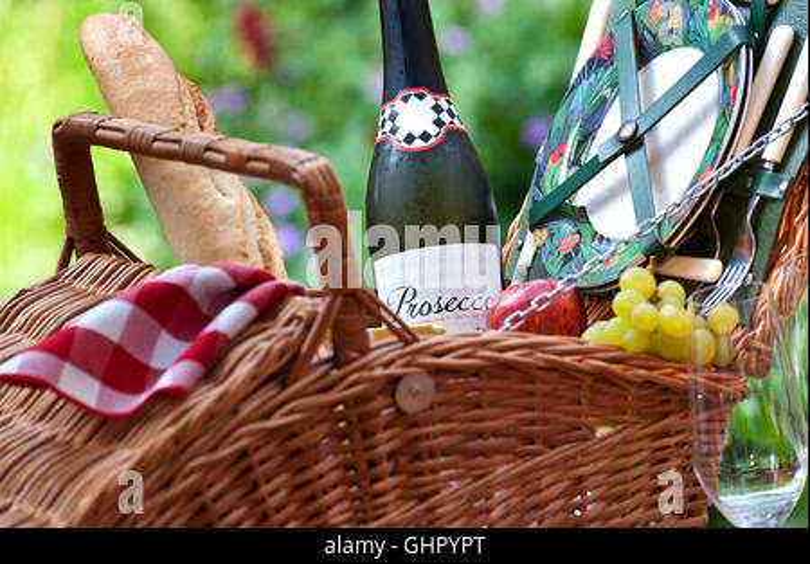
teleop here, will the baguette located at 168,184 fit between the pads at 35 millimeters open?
nope
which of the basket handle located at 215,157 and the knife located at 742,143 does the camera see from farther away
the knife
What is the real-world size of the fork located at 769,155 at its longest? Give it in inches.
about 7.4 inches
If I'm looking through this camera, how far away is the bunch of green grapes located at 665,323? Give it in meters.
about 0.906 meters
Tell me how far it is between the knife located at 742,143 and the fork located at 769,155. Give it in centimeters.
about 3.4 centimeters
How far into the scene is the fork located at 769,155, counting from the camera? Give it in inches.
about 39.2 inches
